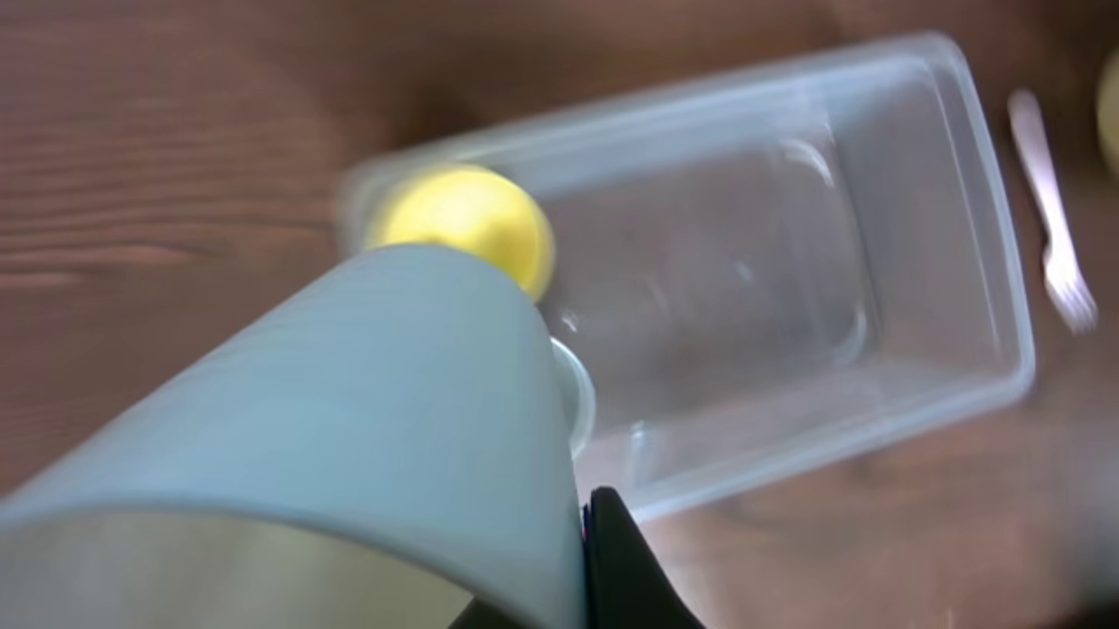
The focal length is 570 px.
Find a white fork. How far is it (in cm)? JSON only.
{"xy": [1067, 287], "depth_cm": 40.7}
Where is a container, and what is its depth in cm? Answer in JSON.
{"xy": [782, 304], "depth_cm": 37.7}
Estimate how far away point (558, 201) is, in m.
0.356
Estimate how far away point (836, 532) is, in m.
0.385
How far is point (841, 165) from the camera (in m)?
0.384
